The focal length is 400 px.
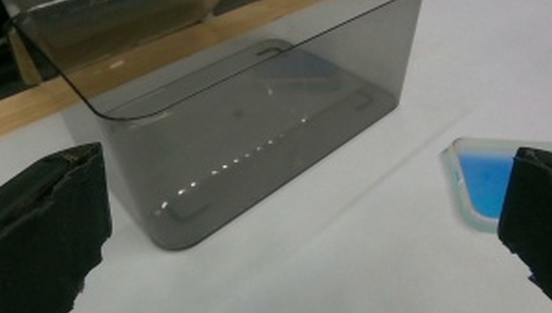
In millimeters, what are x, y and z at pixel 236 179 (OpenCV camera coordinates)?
(-23, 13, 230)

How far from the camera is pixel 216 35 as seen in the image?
388 mm

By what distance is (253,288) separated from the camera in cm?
21.6

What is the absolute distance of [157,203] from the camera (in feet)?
0.665

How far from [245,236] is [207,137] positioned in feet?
0.242

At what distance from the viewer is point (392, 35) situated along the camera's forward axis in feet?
0.866

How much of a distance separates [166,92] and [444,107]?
0.236 meters

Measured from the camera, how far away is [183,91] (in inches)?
13.95

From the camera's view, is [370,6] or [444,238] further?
[370,6]

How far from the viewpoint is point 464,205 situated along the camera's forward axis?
0.251m

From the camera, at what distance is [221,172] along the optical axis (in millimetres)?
217

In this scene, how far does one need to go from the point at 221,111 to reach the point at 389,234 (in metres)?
0.123

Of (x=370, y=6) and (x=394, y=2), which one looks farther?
(x=370, y=6)

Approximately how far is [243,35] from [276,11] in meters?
0.041

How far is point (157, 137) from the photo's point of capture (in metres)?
0.177

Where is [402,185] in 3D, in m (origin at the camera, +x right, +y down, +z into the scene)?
(0.083, 0.019, 0.265)

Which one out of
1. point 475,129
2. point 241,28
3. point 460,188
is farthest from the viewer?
point 241,28

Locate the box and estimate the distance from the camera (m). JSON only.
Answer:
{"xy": [245, 98], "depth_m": 0.199}

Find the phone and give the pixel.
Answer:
[503, 177]
